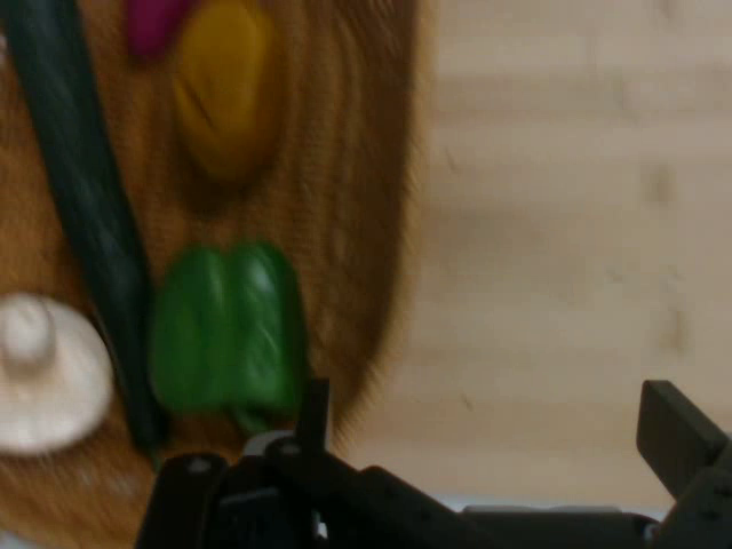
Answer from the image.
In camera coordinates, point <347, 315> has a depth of 35.7 centimeters.
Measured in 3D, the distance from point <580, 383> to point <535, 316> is 4.0 centimeters.
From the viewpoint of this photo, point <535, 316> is 35.8 centimeters away.
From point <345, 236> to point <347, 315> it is 4.3 centimeters.
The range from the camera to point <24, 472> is 37.2 centimeters.
